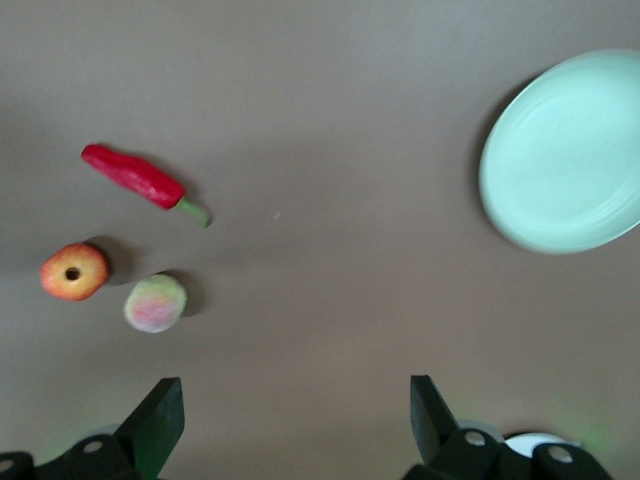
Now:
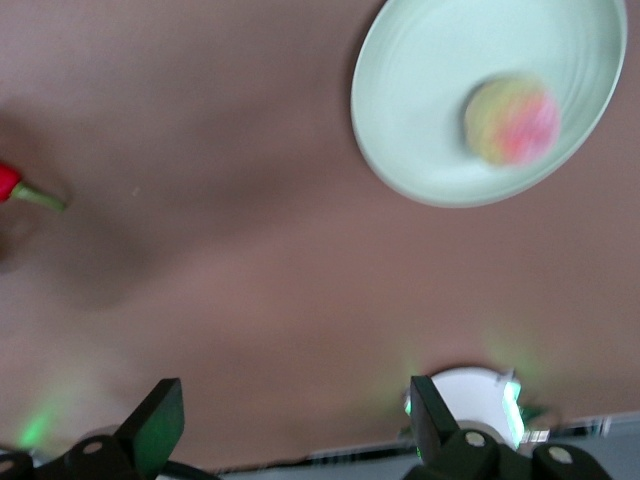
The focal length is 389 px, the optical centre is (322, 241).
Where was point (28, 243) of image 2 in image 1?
[157, 256]
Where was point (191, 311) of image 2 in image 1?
[282, 343]
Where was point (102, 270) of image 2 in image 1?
[214, 291]
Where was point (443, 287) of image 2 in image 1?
[525, 338]
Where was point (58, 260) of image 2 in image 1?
[177, 276]
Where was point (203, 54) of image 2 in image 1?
[372, 112]
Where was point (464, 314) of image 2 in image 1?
[540, 369]
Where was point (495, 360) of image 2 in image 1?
[565, 428]
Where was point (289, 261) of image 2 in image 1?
[391, 298]
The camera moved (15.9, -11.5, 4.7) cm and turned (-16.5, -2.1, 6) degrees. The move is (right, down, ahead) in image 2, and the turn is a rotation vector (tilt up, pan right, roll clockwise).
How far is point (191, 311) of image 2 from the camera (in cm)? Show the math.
Match in image 1: (282, 343)
Lens distortion: small
With the camera's turn undone = (282, 343) rotated by (16.5, 2.1, -6) degrees = (302, 232)
Shift in x = 302 - 191 = 111 px
Pixels from centre = 302 - 322 = -20 px
Depth = (focal length * move right - pixels from centre * move ahead) / shift = (389 * 15.9 - (-20) * 4.7) / 111 = (6185.1 - (-94)) / 111 = 6279.1 / 111 = 56.6 cm
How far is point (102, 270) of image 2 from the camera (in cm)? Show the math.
Match in image 1: (214, 291)
Lens distortion: small
With the camera's turn undone = (214, 291) rotated by (16.5, 2.1, -6) degrees = (229, 189)
Shift in x = 229 - 102 = 127 px
Pixels from centre = 229 - 322 = -93 px
Depth = (focal length * move right - pixels from centre * move ahead) / shift = (389 * 15.9 - (-93) * 4.7) / 127 = (6185.1 - (-437.1)) / 127 = 6622.2 / 127 = 52.1 cm
